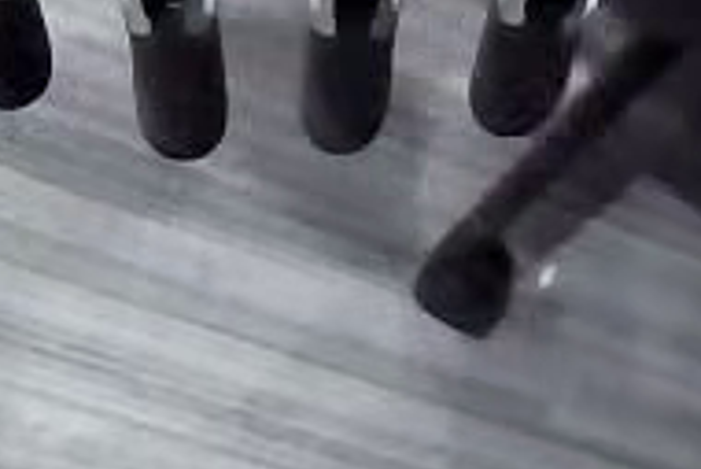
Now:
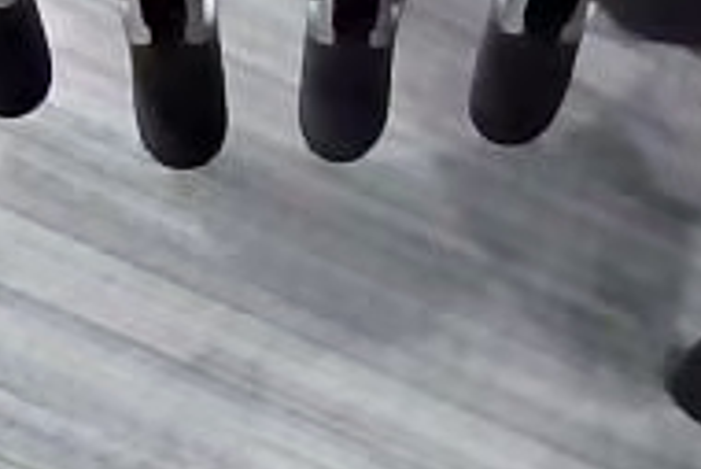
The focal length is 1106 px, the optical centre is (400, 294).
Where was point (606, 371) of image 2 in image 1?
[351, 280]
